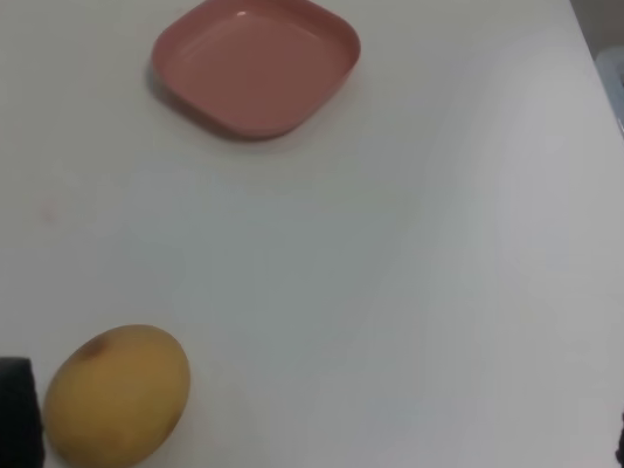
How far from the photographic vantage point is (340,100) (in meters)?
0.53

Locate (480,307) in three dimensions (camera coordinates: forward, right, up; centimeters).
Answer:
(42.7, 10.1, -4.4)

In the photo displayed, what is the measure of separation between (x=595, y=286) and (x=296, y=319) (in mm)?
185

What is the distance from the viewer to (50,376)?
393 millimetres

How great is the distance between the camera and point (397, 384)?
396mm

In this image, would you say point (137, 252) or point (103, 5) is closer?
point (137, 252)

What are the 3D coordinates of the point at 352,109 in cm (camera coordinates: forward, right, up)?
(52.8, 3.0, 9.3)

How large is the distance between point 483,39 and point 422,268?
0.776 ft

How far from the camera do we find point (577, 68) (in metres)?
0.56

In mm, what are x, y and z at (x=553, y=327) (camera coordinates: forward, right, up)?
(419, 142, -55)

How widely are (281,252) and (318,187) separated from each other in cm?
5.9

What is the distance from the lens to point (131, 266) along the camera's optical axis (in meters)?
0.44

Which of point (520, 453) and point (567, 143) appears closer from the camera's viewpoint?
point (520, 453)

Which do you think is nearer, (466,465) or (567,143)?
(466,465)

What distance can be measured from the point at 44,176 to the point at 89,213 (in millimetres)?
47

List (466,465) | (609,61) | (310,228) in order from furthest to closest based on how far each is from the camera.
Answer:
1. (609,61)
2. (310,228)
3. (466,465)

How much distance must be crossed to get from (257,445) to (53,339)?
0.433 feet

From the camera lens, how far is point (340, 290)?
0.43 metres

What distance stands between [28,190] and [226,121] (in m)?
0.14

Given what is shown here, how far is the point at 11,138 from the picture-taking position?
1.643 ft

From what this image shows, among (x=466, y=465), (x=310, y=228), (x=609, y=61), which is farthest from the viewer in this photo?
(x=609, y=61)

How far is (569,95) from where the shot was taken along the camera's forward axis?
0.54 metres

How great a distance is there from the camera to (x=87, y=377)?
0.33 meters
